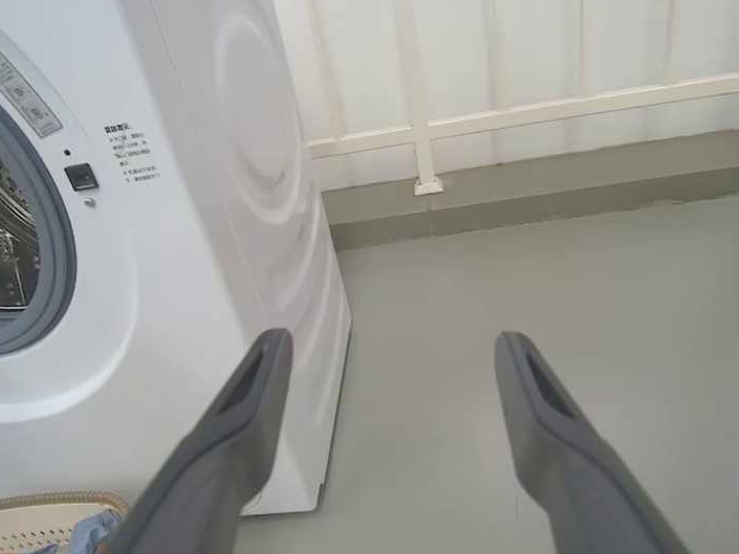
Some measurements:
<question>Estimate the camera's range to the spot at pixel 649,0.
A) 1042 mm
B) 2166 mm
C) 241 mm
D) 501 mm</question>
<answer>A)</answer>
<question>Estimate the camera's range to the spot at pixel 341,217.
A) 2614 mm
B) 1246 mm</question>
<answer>B)</answer>
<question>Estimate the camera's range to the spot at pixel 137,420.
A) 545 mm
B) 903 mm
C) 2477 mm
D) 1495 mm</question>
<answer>A)</answer>
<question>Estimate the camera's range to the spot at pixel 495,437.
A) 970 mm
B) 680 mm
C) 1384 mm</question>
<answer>B)</answer>
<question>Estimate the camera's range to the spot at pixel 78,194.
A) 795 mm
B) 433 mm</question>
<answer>B)</answer>
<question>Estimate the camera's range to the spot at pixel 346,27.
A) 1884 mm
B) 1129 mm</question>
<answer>B)</answer>
